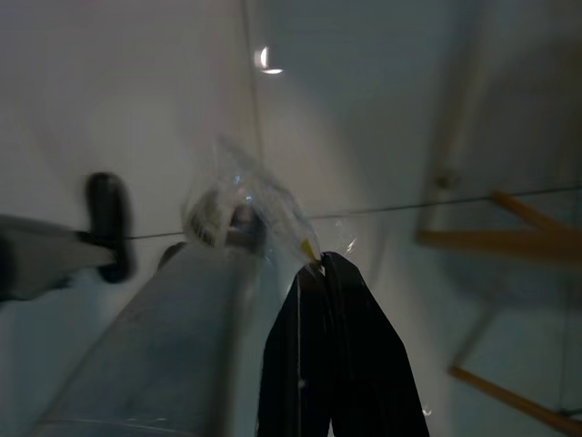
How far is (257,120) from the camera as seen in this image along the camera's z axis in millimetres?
617

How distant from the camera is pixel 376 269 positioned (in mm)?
668

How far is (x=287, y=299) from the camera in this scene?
0.088 metres

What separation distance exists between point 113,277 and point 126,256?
1.73 inches

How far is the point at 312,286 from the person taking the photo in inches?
3.54

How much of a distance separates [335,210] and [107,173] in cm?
39.3

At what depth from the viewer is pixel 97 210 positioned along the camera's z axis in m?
0.604

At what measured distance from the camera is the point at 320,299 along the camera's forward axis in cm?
8.6

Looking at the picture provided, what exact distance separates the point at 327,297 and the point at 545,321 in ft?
2.986

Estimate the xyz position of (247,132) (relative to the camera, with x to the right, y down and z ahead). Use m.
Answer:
(-0.070, -0.137, 0.617)

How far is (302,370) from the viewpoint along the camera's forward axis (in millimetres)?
70

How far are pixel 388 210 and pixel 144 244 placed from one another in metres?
0.436

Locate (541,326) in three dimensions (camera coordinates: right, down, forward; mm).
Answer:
(540, 239, 785)

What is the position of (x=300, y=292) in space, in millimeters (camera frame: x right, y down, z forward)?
(3, 19, 87)

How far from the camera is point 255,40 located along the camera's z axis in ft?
1.975

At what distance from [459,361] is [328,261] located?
2.492 feet

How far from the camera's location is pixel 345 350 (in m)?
0.071
